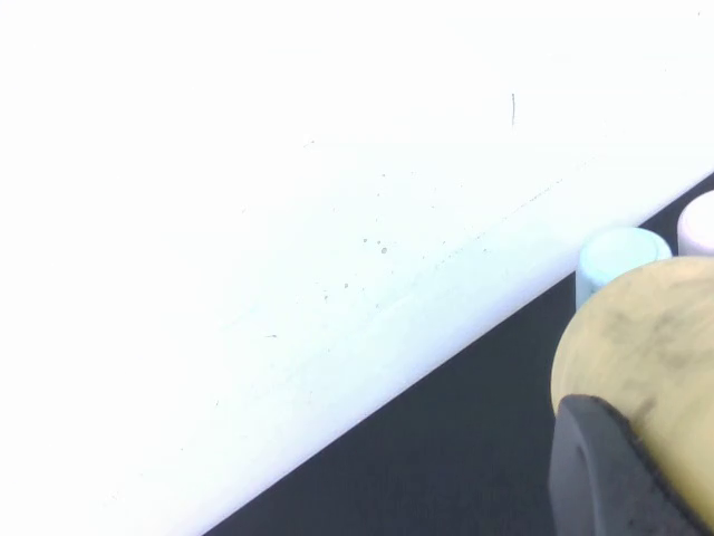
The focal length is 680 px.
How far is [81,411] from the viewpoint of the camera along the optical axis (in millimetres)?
486

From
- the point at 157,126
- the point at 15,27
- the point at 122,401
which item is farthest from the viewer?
the point at 122,401

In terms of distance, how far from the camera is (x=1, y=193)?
0.404 meters

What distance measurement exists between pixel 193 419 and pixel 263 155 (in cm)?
21.3

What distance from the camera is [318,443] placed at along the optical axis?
0.598 meters

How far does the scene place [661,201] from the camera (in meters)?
0.666

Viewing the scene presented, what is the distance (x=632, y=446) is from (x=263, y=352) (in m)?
0.454

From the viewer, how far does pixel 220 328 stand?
0.507 m

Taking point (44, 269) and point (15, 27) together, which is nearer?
point (15, 27)

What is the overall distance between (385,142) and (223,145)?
122 millimetres

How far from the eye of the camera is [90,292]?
1.486ft

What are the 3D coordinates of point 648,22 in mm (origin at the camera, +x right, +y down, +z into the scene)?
(240, -209, 569)

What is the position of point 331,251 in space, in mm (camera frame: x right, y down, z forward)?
(-22, -18, 523)

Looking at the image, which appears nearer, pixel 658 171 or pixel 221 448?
pixel 221 448

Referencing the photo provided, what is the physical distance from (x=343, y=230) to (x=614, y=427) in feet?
1.396

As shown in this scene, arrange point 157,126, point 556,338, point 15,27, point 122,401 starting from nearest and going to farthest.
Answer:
1. point 15,27
2. point 157,126
3. point 122,401
4. point 556,338

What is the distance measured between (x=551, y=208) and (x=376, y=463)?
0.272m

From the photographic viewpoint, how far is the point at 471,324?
2.034 feet

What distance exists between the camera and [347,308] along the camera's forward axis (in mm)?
551

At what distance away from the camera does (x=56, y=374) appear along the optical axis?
0.467 meters

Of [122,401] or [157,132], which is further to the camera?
[122,401]

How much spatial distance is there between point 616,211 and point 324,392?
0.322 m

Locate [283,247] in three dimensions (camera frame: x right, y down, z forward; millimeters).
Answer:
(-56, -20, 503)
